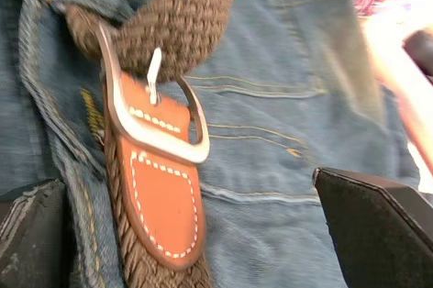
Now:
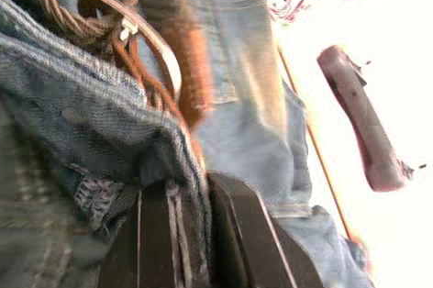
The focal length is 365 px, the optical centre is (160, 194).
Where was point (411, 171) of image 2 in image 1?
out of view
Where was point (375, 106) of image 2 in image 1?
out of view
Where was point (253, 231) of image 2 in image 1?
on the gripper
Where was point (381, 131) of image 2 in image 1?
out of view
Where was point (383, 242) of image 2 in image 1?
out of view
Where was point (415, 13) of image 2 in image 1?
out of view
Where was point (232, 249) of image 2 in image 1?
on the gripper
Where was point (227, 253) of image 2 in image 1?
on the gripper
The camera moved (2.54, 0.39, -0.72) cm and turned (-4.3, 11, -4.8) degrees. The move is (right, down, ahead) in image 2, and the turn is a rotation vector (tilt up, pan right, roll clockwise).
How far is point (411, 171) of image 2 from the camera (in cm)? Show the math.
In image 1: out of view, so can't triangulate
Estimated depth ≈ 52.2 cm
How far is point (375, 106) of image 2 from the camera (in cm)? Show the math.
In image 1: out of view, so can't triangulate
Estimated depth ≈ 55.1 cm
